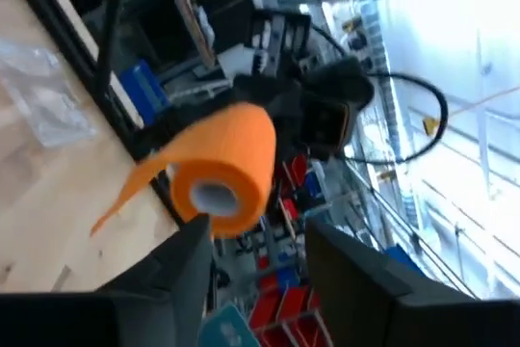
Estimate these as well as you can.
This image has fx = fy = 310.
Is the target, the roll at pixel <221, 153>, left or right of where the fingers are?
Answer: The answer is left.
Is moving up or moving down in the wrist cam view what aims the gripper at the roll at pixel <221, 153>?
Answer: Up, toward the roll at pixel <221, 153>.
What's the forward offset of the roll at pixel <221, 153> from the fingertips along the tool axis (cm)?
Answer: About 3.5cm, forward only.
